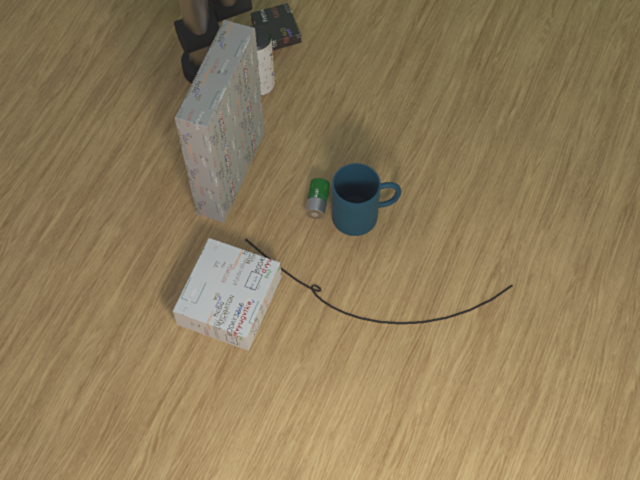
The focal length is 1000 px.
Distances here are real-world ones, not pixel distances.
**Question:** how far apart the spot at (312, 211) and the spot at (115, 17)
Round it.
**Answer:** Around 0.6 m

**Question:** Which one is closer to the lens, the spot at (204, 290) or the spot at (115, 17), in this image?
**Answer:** The spot at (204, 290)

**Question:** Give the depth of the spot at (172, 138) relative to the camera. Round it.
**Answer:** Around 1.7 m

